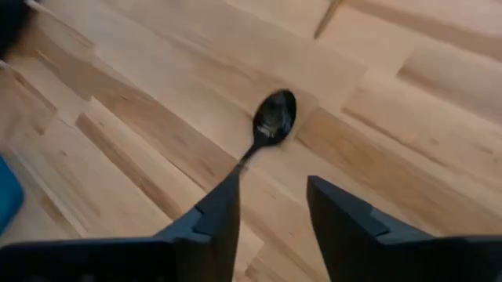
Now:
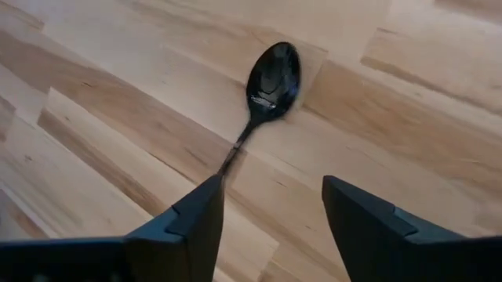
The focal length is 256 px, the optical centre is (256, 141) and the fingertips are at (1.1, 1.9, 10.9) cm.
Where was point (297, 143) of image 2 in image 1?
[288, 166]
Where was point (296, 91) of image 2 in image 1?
[290, 126]
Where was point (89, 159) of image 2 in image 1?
[116, 159]
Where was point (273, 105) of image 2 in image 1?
[272, 134]
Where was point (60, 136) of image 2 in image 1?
[94, 138]
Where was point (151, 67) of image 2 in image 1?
[180, 92]
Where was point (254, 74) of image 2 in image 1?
[262, 109]
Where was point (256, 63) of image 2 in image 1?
[264, 101]
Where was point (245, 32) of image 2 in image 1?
[258, 76]
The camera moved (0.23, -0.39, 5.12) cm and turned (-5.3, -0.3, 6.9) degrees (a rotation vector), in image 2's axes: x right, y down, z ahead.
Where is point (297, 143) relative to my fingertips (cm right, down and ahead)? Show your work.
In image 1: (288, 166)
Lens distortion: small
Corrected for the turn = (288, 166) rotated by (5.3, 0.3, -6.9) degrees = (291, 138)
Disparity in x = 291 - 297 = -6 px, too small to triangulate
Depth ≈ 17.5 cm
Right of the camera = (x - centre x) × depth / focal length = (297 - 256) × 17.5 / 256 = 2.8 cm
Down from the camera = (y - centre y) × depth / focal length = (143 - 141) × 17.5 / 256 = 0.1 cm
Offset = (right, down, depth) - fingertips = (2.8, 0.1, 17.5) - (1.1, 1.9, 10.9) = (1.7, -1.8, 6.6) cm
If I closed now, would that point be between the fingertips? no
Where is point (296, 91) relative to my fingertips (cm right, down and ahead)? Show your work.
In image 1: (290, 126)
Lens distortion: small
Corrected for the turn = (290, 126) rotated by (5.3, 0.3, -6.9) degrees = (288, 98)
Disparity in x = 288 - 296 = -8 px, too small to triangulate
Depth ≈ 16.6 cm
Right of the camera = (x - centre x) × depth / focal length = (296 - 256) × 16.6 / 256 = 2.6 cm
Down from the camera = (y - centre y) × depth / focal length = (91 - 141) × 16.6 / 256 = -3.2 cm
Offset = (right, down, depth) - fingertips = (2.6, -3.2, 16.6) - (1.1, 1.9, 10.9) = (1.5, -5.1, 5.7) cm
If I closed now, would that point be between the fingertips? no
